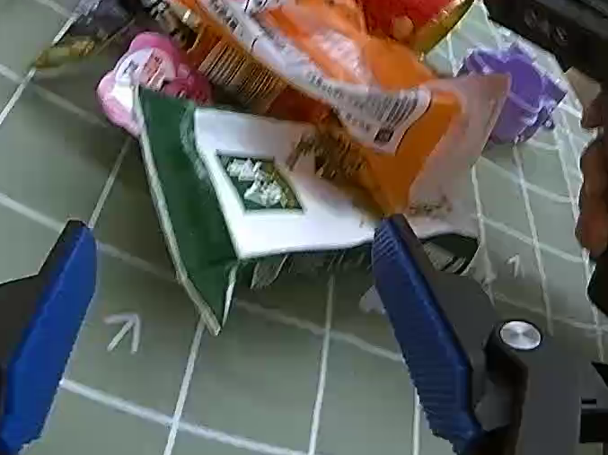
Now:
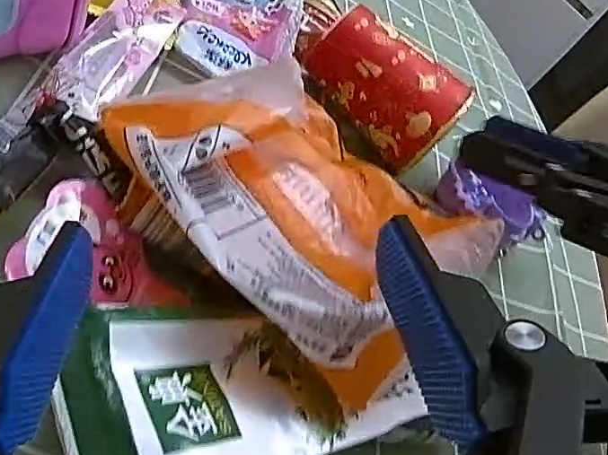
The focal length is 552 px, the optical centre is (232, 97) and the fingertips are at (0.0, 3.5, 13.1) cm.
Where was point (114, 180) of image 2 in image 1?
[183, 37]
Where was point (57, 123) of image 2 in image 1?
out of view
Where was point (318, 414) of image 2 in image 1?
[367, 208]
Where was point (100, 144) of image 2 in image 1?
[169, 10]
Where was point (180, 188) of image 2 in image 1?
[244, 18]
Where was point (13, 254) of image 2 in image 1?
[101, 88]
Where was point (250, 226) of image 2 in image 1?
[299, 64]
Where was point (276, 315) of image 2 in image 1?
[328, 97]
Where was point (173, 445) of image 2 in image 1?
[250, 207]
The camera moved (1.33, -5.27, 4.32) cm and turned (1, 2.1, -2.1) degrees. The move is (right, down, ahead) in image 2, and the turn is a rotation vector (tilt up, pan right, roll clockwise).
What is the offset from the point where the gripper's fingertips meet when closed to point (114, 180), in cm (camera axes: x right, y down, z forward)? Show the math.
Same point in image 1: (183, 37)
Lens distortion: small
With the camera's turn undone = (183, 37) rotated by (-1, -2.1, 2.1) degrees = (165, 44)
Shift in y = 44 - 180 = -136 px
Pixels from centre = 44 - 97 = -53 px
Depth = (focal length × move down - pixels from centre × move ahead) / shift = (552 × (-5.27) - (-53) × 4.32) / (-136) = (-2909.04 - (-228.96)) / (-136) = -2680.08 / (-136) = 19.7 cm
Right of the camera = (x - centre x) × depth / focal length = (114 - 232) × 19.7 / 552 = -4.2 cm
Down from the camera = (y - centre y) × depth / focal length = (180 - 97) × 19.7 / 552 = 3.0 cm
From the fingertips = (right, down, depth) - fingertips = (-4.2, 3.0, 19.7) - (0.0, 3.5, 13.1) = (-4.2, -0.5, 6.6) cm
Between the fingers? no
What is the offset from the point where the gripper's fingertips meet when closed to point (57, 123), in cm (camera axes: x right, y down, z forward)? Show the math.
Same point in image 1: out of view, so can't triangulate
Depth by eye ≈ 19.0 cm
Right of the camera ≈ -6.2 cm
Down from the camera ≈ 0.9 cm
From the fingertips = (right, down, depth) - fingertips = (-6.2, 0.9, 19.0) - (0.0, 3.5, 13.1) = (-6.2, -2.6, 5.9) cm
Between the fingers? no
